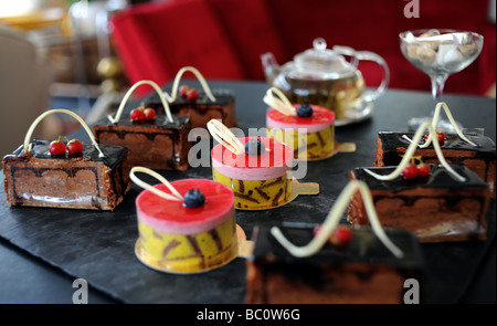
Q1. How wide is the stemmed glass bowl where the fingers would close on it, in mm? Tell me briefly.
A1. About 112 mm.

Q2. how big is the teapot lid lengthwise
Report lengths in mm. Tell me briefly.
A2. About 82 mm.

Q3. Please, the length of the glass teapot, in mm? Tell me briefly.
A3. Best guess, 165 mm.

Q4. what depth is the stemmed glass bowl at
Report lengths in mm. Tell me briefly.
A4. Roughly 983 mm.

